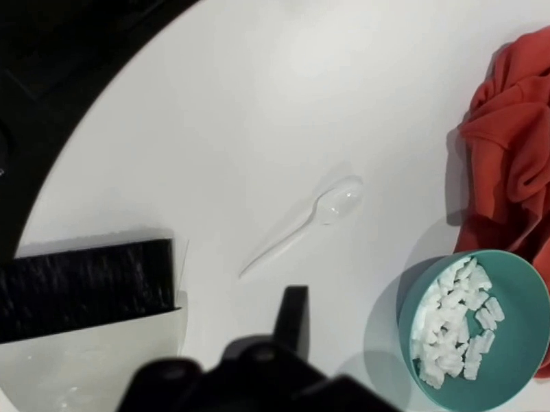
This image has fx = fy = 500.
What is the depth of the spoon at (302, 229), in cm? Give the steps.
Real span ≈ 15.4 cm
Edge pixels: (239, 278), (362, 183)
Span in pixels = √((362 - 239)² + (278 - 183)²) = 155 px
Depth = focal length · real span / span in pixels = 500 · 15.4 / 155 = 49.7 cm
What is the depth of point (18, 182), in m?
1.090
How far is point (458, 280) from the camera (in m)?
0.541
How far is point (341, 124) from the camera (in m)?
0.490
